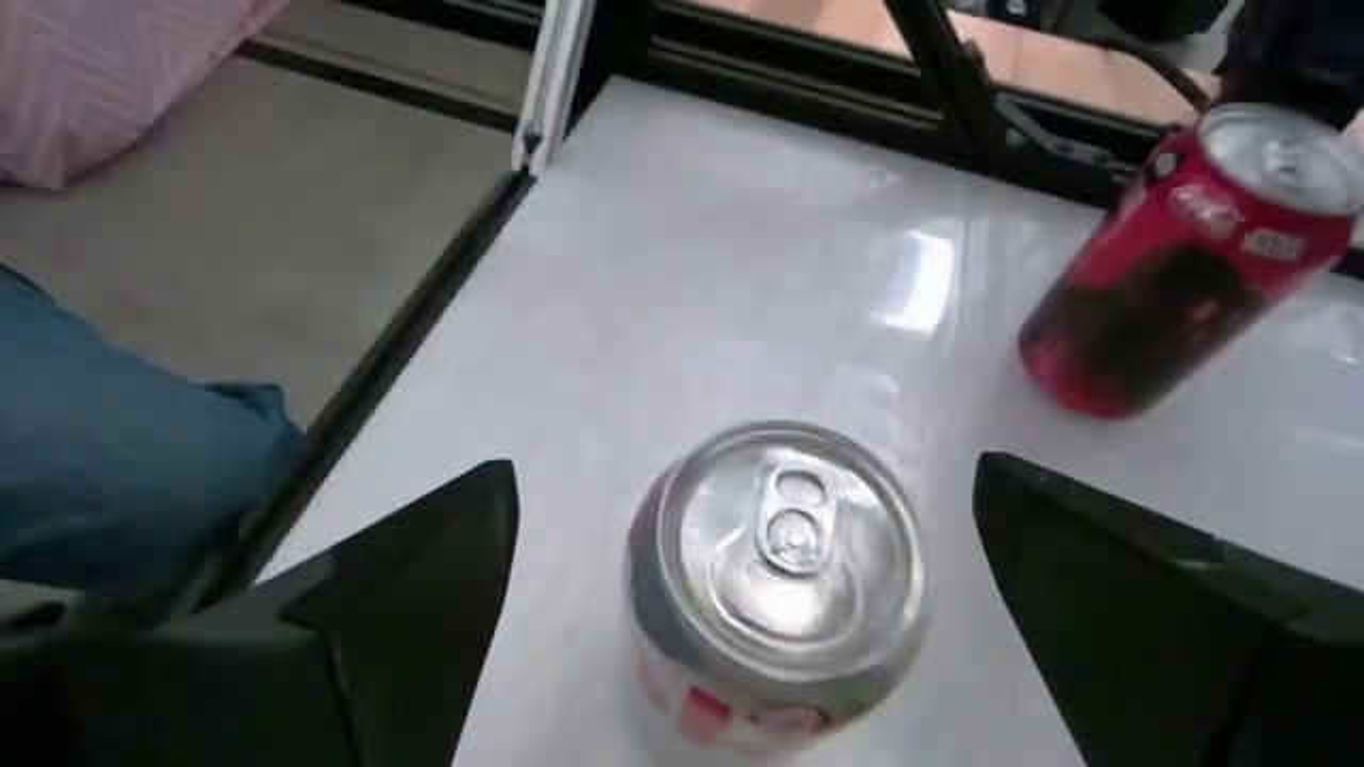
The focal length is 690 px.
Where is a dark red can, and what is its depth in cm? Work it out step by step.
Location: (1171, 273)
Edge pixels: (1134, 185), (1245, 329)
Span in the image = sqrt((1245 - 1134)^2 + (329 - 185)^2) = 182 px
True span: about 6.6 cm
Depth = focal length * true span / span in the image = 690 * 6.6 / 182 = 25.0 cm
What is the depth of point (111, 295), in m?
1.224
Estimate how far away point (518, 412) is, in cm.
30.1
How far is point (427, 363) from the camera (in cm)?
31.2
